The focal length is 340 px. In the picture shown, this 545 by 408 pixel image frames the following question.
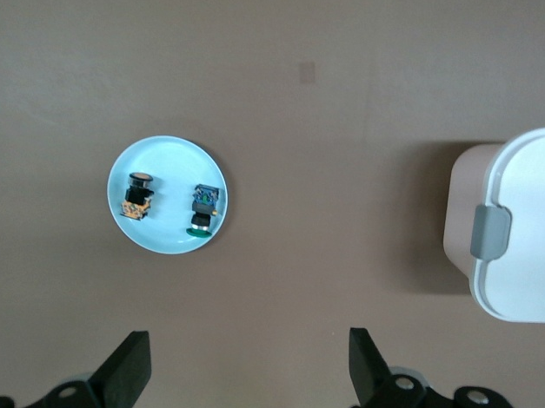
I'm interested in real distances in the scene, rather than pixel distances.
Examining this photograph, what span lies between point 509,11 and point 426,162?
0.235 m

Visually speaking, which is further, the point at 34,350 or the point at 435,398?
the point at 34,350

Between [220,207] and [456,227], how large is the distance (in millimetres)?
350

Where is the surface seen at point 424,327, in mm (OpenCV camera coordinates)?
(265, 216, 581)

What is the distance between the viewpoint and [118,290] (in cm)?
57.3

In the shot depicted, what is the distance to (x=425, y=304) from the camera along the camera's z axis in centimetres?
57.2

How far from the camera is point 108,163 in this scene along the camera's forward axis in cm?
53.0

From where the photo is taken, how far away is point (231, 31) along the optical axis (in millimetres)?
488

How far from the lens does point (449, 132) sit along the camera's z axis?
0.513 meters

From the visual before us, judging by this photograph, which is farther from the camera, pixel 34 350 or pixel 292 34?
pixel 34 350

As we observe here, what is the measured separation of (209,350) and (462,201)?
1.564 ft

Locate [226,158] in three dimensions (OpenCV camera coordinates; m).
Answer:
(-0.072, -0.071, 0.526)

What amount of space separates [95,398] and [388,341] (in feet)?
1.905

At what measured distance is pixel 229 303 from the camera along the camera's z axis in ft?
1.888

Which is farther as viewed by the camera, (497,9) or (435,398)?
(497,9)

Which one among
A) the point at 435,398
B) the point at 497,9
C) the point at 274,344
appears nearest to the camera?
the point at 435,398

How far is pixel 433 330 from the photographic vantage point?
582 millimetres

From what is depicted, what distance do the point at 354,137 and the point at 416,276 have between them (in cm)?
25.7

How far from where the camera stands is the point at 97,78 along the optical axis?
50.3cm

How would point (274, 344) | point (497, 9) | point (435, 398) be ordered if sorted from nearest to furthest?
point (435, 398) → point (497, 9) → point (274, 344)

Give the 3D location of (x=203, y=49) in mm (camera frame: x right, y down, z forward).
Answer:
(-100, -225, 493)

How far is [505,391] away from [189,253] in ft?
2.037

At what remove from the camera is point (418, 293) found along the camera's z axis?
56.8 centimetres
